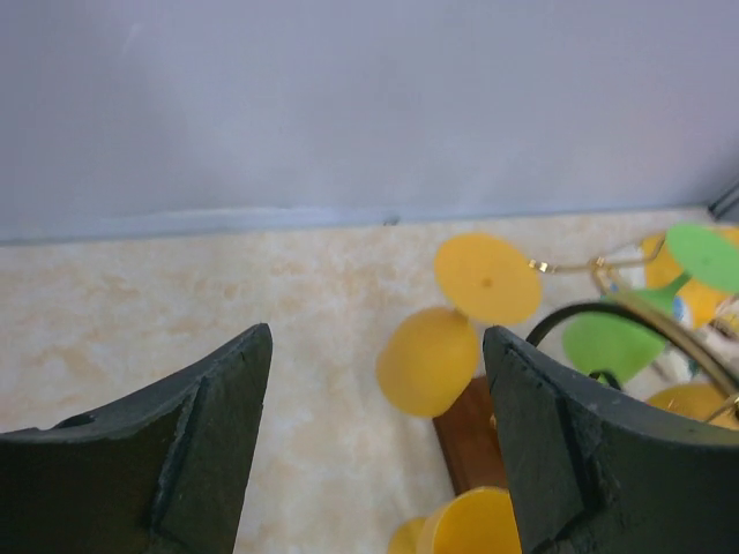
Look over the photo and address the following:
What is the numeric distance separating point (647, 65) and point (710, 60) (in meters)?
0.090

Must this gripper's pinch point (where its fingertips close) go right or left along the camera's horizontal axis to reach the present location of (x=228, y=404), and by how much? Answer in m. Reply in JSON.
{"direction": "left", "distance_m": 0.036}

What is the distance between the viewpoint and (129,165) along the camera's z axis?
0.514 meters

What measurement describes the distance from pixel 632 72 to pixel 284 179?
457mm

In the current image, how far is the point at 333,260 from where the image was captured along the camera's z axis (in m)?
0.603

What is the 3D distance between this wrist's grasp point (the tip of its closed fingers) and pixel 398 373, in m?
0.235

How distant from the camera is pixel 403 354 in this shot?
1.206 ft

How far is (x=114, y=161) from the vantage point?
1.654 ft

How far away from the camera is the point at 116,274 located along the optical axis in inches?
21.01

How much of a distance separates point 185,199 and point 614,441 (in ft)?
1.946

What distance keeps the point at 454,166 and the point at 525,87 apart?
0.138 metres

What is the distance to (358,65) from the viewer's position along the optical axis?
47.3 centimetres

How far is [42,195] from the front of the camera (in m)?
0.519

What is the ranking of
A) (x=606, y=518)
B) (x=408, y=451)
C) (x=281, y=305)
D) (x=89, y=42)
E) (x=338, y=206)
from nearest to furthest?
(x=606, y=518)
(x=89, y=42)
(x=408, y=451)
(x=281, y=305)
(x=338, y=206)

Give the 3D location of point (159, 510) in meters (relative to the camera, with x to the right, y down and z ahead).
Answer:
(-0.036, 0.039, 0.075)

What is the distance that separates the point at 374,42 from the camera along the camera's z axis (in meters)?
0.454

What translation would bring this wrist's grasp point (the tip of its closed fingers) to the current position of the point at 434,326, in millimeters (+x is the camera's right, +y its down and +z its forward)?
(45, 19, 203)

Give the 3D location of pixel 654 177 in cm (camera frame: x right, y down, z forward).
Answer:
(46.9, -16.9, 75.1)

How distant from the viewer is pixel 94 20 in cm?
38.2

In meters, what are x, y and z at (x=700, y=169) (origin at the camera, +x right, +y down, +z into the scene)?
(0.552, -0.185, 0.758)

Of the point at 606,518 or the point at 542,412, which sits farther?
the point at 542,412

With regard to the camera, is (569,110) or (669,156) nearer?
(569,110)

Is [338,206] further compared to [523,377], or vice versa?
[338,206]

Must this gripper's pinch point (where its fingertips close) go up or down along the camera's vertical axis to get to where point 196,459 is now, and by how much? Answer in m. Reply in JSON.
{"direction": "down", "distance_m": 0.017}

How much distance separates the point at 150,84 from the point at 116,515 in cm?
47.6

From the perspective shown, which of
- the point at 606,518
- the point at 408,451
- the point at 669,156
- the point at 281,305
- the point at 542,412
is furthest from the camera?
the point at 669,156

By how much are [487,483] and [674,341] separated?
264mm
